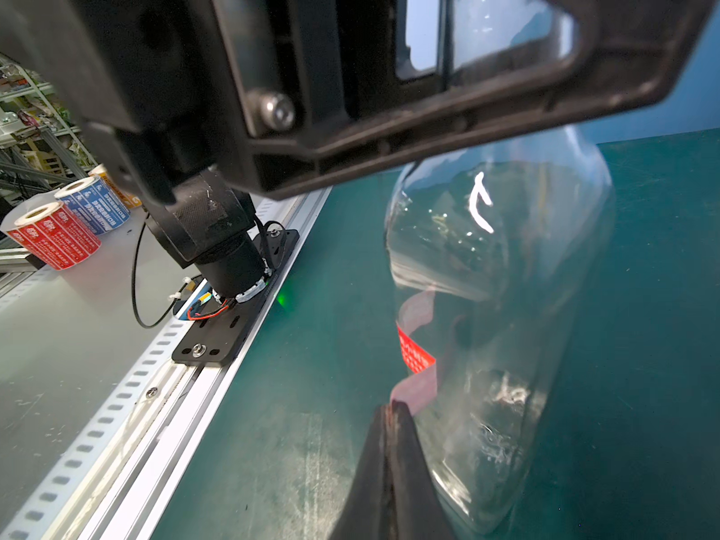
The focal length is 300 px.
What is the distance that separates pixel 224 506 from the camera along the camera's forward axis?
0.773 ft

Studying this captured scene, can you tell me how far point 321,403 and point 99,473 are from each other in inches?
7.51

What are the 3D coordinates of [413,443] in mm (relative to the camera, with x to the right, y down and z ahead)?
(14, 40, 77)

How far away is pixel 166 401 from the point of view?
0.314 meters

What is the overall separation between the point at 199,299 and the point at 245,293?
0.297ft

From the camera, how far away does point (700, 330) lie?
0.218 metres

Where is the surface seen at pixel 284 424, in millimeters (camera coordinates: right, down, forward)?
(-61, 118, 265)

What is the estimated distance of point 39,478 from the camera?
0.964ft

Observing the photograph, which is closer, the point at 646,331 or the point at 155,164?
the point at 155,164

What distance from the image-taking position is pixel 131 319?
423 mm

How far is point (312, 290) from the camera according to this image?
0.374m

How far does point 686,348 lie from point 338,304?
0.302m

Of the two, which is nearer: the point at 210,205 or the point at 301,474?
the point at 301,474

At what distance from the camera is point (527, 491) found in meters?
0.187

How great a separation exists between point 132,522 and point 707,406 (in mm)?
408

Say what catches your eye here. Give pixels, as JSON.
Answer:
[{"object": "bottle", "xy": [513, 280]}, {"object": "label", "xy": [414, 356]}]

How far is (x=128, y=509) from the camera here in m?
0.254

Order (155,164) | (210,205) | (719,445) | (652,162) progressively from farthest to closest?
(652,162)
(210,205)
(719,445)
(155,164)
